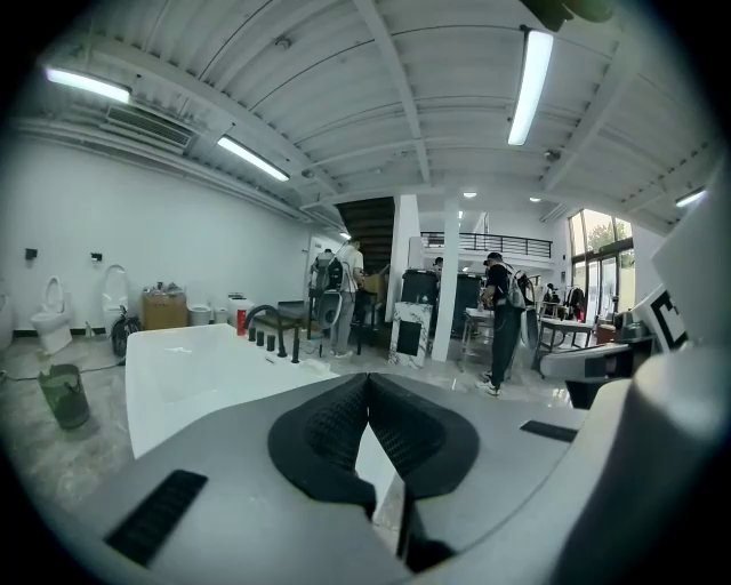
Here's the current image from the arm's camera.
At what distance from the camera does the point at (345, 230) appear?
approx. 6.99m
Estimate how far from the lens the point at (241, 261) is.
approx. 4.07m
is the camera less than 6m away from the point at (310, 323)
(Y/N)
Y
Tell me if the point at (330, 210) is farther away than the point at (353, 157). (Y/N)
Y
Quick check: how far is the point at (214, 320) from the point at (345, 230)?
approx. 5.58m
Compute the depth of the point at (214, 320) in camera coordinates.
approx. 3.10m
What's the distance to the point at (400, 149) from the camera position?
approx. 2.77m
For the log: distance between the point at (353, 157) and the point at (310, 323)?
approx. 3.71m
